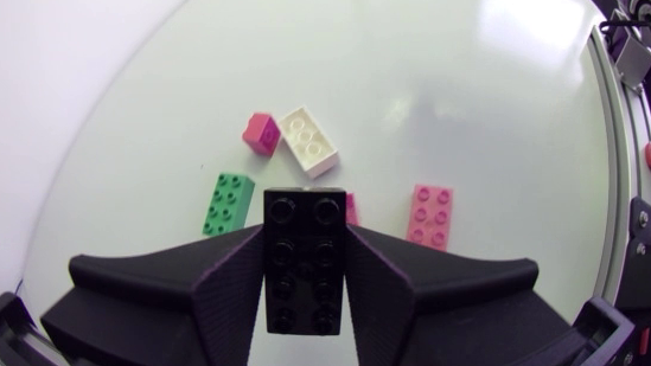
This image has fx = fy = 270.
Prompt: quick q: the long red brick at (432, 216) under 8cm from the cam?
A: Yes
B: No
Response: B: No

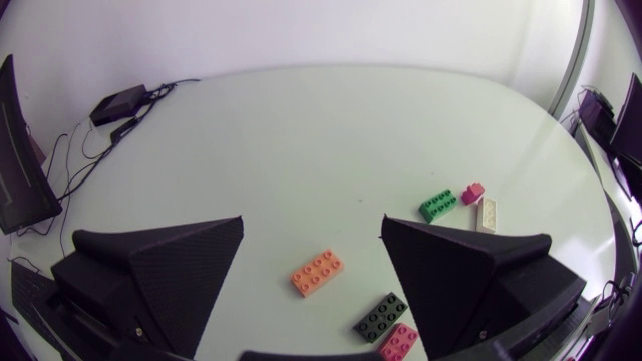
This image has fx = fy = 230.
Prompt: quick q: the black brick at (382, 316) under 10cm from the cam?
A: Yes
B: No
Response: B: No

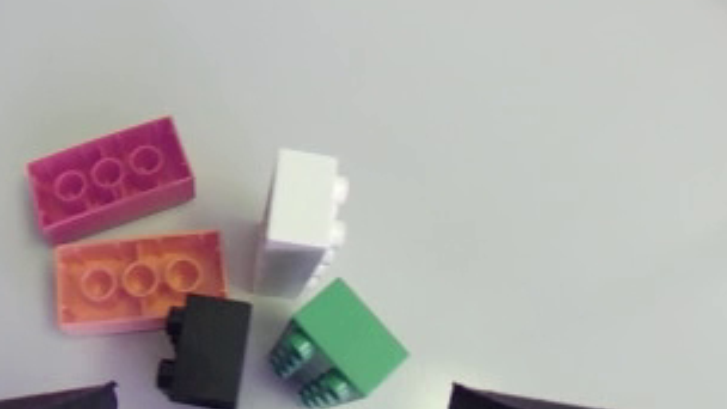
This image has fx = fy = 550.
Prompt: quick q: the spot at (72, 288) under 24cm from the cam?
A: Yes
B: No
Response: A: Yes

